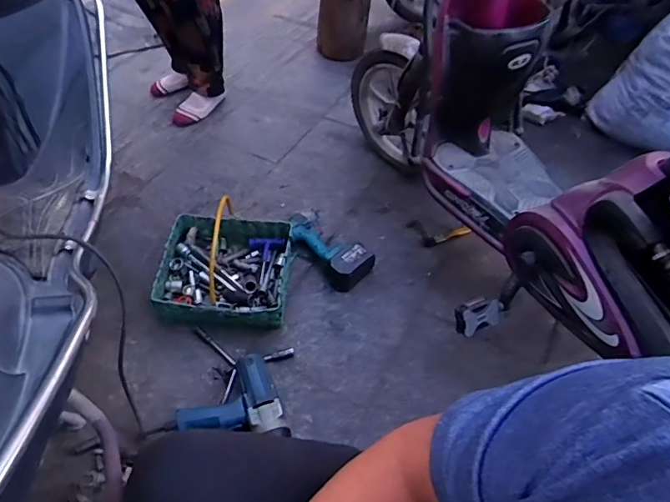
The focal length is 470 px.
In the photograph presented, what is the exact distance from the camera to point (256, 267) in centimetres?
123.9

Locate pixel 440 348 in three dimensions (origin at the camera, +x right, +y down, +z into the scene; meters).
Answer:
(0.253, 0.238, 1.182)

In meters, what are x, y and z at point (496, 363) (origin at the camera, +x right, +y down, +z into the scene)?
(0.379, 0.265, 1.160)

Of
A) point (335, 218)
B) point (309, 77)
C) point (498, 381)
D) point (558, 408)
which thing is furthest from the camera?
point (309, 77)

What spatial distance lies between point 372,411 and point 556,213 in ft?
1.83

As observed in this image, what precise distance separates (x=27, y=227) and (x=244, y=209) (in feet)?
2.14

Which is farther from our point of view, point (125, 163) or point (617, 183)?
point (125, 163)

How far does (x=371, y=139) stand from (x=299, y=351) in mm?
797

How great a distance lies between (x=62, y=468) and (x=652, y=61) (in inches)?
81.40

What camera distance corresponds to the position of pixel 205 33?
1.50 m

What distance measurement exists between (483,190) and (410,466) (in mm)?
823

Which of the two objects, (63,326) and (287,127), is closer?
(63,326)

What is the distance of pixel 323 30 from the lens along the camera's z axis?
2.03 meters

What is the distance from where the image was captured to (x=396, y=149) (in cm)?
154.3

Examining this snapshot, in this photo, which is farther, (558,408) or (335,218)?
(335,218)

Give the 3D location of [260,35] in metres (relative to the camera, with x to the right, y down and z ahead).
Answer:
(-0.328, -0.946, 2.061)

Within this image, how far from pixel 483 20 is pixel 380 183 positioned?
0.54 metres

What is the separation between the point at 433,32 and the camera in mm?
1024

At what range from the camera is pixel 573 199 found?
94.2 cm

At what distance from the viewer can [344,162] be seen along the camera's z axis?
1558 millimetres

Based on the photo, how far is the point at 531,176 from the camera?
118.9 centimetres

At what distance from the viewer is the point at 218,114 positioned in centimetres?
171.8

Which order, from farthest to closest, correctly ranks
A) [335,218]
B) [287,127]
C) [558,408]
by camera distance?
[287,127] → [335,218] → [558,408]
